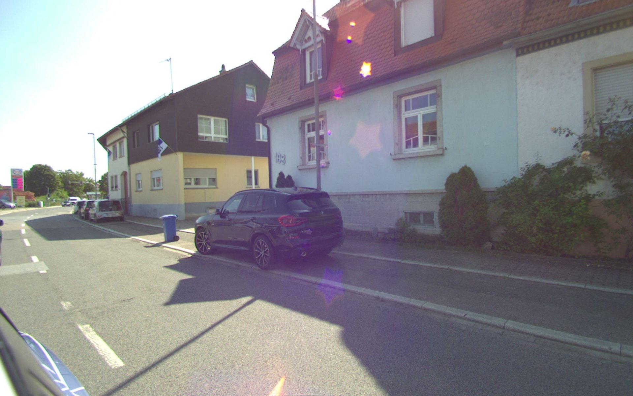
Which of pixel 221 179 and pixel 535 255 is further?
pixel 221 179

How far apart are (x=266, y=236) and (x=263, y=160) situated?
1907 cm

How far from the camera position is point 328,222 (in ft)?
22.4

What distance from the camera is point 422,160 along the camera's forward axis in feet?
29.7

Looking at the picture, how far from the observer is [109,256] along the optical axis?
9423 millimetres

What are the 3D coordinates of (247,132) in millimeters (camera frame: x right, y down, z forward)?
(-4535, -4428, 23405)

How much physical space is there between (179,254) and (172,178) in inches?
507

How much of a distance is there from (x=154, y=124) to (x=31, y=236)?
10703 millimetres

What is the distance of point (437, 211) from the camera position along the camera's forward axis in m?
8.77

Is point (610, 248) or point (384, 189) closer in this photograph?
point (610, 248)

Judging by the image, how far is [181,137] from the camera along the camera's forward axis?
20.3 metres

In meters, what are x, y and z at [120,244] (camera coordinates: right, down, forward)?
(-6.91, 1.68, 11.90)

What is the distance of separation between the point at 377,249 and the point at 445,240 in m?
1.85

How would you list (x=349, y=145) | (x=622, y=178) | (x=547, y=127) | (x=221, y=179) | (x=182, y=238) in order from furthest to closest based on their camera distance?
(x=221, y=179)
(x=182, y=238)
(x=349, y=145)
(x=547, y=127)
(x=622, y=178)

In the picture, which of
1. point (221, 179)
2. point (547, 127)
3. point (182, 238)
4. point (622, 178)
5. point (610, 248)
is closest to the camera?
point (622, 178)

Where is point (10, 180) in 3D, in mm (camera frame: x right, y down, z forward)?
(-55615, -2998, 60666)

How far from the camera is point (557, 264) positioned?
5.94 m

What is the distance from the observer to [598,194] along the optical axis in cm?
645

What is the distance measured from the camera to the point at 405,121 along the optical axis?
9.59 meters

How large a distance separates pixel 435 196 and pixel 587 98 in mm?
3675

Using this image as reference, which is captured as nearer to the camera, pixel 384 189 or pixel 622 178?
pixel 622 178

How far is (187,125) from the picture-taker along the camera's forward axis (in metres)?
20.6

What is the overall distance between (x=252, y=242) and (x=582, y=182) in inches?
263
